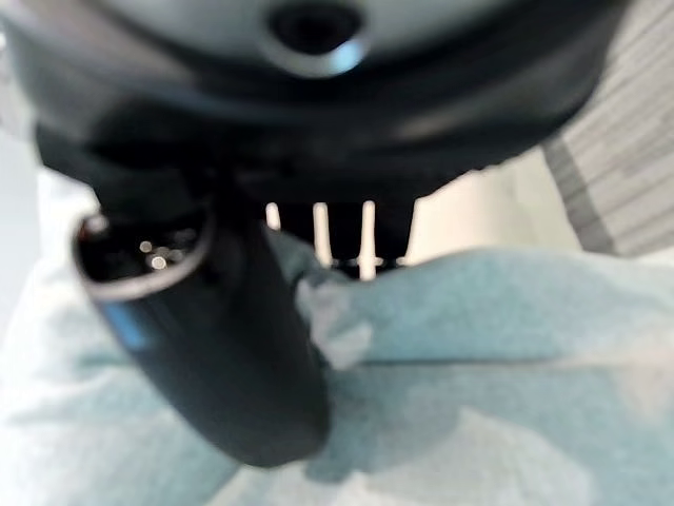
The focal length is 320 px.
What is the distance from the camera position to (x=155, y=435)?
0.268 feet

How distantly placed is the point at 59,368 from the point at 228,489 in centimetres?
5.5

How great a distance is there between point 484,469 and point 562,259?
0.064 metres

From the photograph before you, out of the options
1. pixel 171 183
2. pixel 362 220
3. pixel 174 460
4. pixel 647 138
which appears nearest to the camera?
pixel 171 183

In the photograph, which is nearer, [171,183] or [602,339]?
[171,183]

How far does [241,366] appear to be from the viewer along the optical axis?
0.066m

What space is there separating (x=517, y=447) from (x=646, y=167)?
34.21 inches

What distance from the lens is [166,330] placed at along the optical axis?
57 millimetres

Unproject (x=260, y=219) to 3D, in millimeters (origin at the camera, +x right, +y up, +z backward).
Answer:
(-19, 11, -78)

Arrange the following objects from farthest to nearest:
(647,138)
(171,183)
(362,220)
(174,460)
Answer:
1. (647,138)
2. (362,220)
3. (174,460)
4. (171,183)

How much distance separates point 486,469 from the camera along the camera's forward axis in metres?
0.085

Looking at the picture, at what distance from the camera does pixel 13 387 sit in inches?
3.27

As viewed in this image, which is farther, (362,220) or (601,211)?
(601,211)

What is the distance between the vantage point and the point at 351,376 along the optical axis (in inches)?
3.80

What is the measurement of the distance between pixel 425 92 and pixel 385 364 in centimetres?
7.4

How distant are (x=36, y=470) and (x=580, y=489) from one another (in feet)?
0.449

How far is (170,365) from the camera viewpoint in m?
0.061

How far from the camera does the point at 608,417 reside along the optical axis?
86mm

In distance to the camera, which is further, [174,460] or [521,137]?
[174,460]

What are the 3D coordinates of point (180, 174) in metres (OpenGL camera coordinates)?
(-0.028, 0.016, -0.057)

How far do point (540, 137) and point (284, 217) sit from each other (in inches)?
2.90

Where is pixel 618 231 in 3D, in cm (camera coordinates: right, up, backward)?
(60.9, 7.1, -68.4)

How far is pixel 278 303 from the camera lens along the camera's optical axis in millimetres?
72
